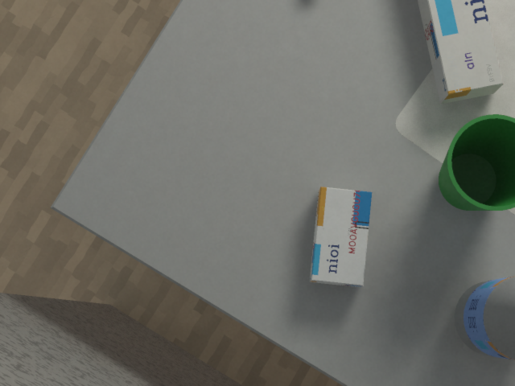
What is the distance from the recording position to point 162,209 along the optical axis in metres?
0.90

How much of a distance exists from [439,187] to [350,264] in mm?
102

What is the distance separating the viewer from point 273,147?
0.90m

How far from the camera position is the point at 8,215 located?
5.469ft

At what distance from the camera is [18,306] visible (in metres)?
0.93

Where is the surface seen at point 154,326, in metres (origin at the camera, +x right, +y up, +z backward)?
(-0.154, -0.199, -1.648)

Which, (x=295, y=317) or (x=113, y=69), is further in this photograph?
(x=113, y=69)

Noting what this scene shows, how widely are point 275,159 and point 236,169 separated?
3.2 cm

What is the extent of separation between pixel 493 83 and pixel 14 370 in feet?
1.47

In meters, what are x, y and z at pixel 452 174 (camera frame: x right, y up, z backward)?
(0.140, 0.013, -0.794)

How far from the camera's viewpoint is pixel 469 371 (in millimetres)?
883

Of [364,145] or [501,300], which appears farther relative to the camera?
[364,145]

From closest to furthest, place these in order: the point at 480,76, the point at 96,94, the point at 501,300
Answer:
the point at 501,300, the point at 480,76, the point at 96,94

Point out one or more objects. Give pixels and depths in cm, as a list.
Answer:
- box (340,236): 86.4 cm

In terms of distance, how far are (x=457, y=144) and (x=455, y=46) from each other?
8.8 centimetres

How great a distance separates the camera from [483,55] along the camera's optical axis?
2.861 ft

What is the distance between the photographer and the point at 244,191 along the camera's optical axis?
35.43 inches

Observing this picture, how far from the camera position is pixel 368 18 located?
0.92 meters
